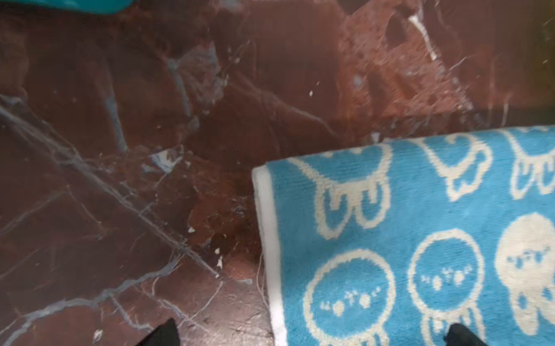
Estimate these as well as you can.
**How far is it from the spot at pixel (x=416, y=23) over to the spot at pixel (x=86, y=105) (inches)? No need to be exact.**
about 7 in

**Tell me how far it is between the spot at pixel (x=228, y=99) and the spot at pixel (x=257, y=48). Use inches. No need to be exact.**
about 1 in

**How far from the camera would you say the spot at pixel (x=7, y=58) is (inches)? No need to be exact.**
about 5 in

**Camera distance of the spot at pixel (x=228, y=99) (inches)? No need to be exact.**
about 6 in

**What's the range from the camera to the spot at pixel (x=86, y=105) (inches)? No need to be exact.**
about 5 in

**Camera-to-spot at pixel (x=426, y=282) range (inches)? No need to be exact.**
about 6 in

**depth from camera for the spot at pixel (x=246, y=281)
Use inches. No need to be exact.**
about 6 in

